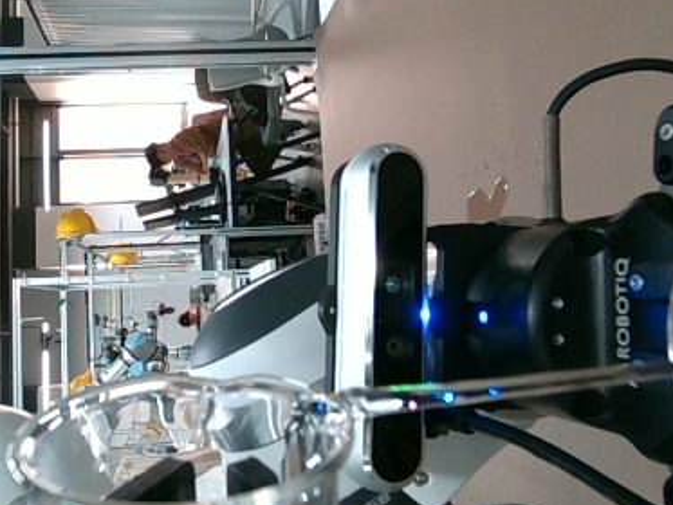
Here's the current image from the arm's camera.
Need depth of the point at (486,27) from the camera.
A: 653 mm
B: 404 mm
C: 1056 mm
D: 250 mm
A
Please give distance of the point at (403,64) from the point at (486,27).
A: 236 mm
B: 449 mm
A
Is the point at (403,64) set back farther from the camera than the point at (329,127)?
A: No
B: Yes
A
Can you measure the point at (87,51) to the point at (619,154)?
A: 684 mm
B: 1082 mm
B
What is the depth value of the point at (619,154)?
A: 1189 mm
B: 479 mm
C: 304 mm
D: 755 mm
B
